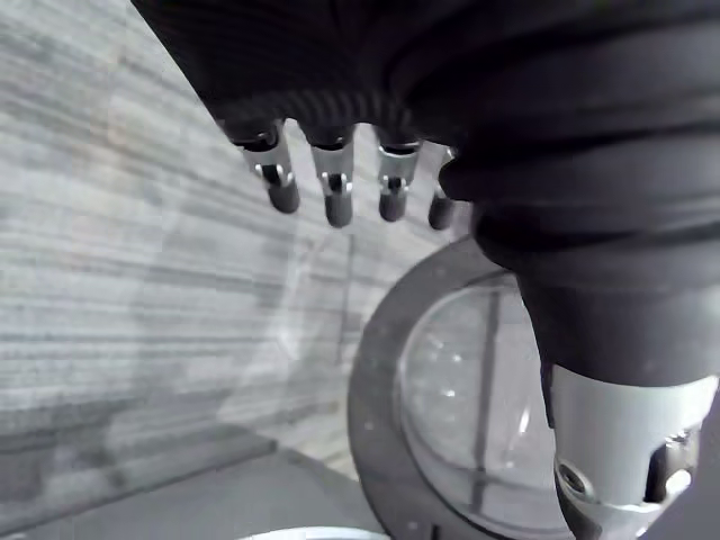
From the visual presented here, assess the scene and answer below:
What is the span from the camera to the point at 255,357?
660mm

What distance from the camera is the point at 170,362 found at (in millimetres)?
551

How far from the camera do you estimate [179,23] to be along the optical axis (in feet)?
0.231

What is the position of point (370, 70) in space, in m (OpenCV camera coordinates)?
(0.000, -0.044, 0.071)

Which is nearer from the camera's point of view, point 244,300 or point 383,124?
point 383,124

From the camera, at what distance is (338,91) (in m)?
0.084

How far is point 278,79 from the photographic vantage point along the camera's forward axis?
8.5 cm

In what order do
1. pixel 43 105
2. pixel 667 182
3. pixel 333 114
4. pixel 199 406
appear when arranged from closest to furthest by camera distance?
pixel 667 182
pixel 333 114
pixel 43 105
pixel 199 406

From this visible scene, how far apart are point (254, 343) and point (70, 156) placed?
39.8cm

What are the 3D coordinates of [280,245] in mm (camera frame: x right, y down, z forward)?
(-179, -71, 695)

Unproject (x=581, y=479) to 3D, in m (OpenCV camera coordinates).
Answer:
(0.047, 0.044, 0.075)

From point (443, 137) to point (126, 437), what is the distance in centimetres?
63.6

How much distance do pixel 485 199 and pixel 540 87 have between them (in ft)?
0.064

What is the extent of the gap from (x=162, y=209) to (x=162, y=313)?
165 millimetres

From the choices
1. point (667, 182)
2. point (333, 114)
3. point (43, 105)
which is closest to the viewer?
point (667, 182)

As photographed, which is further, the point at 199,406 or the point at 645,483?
the point at 199,406

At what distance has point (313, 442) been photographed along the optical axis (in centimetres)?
77.7

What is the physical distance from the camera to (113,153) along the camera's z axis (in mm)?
505

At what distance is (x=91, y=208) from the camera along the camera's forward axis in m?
0.486

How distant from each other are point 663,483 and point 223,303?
635 mm

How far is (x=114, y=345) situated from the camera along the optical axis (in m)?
0.499

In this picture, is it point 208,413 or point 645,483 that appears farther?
point 208,413

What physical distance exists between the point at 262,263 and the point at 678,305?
2.186 feet
